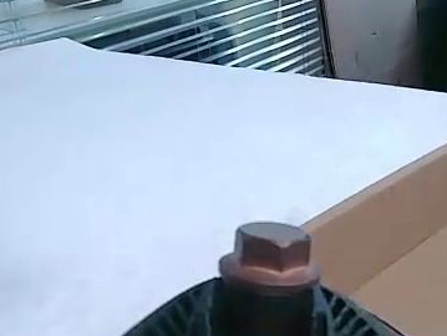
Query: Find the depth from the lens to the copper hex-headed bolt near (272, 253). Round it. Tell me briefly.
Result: Roughly 0.12 m from the viewpoint.
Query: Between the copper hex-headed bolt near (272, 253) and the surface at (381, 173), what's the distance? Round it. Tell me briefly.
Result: About 0.24 m, straight-line.
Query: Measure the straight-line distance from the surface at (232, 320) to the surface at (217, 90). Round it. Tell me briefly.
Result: About 0.40 m.
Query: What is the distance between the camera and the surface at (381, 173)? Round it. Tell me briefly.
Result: Depth: 0.34 m.
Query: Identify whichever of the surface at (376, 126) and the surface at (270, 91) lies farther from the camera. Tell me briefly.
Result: The surface at (270, 91), I'd say.
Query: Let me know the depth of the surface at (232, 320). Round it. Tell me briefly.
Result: Maybe 0.12 m.
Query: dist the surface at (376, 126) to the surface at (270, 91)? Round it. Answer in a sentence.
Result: My estimate is 0.12 m.
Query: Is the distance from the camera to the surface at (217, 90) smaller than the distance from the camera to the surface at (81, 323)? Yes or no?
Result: no
